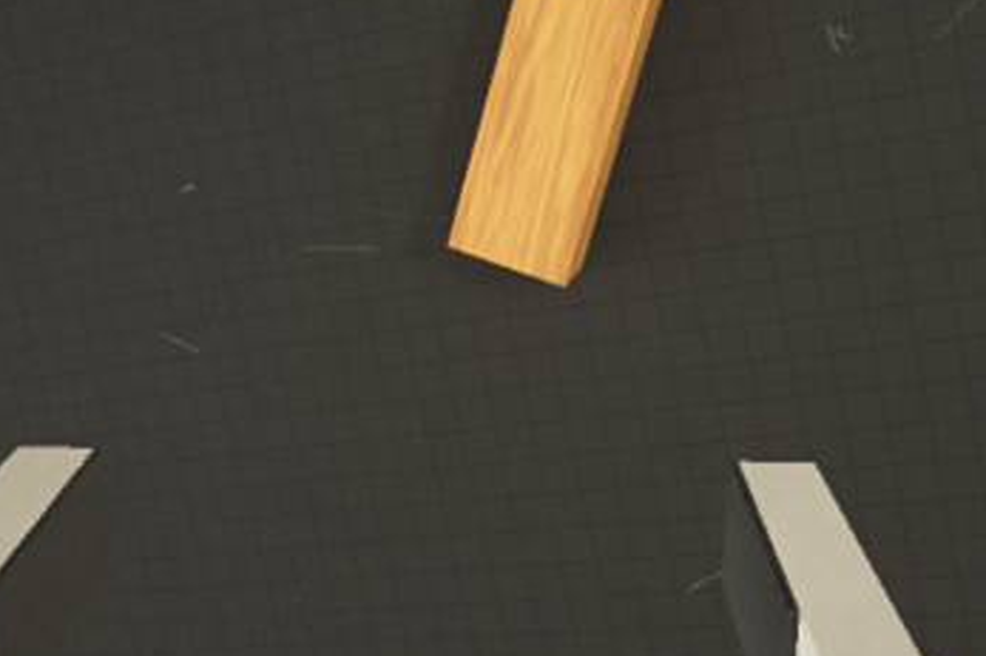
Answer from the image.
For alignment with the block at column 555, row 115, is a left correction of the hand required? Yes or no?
No
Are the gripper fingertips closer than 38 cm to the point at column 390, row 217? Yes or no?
Yes
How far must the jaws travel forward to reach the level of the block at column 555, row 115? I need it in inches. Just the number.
8.4
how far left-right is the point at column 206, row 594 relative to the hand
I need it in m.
left 0.098
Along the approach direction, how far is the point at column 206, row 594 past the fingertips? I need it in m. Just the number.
0.265
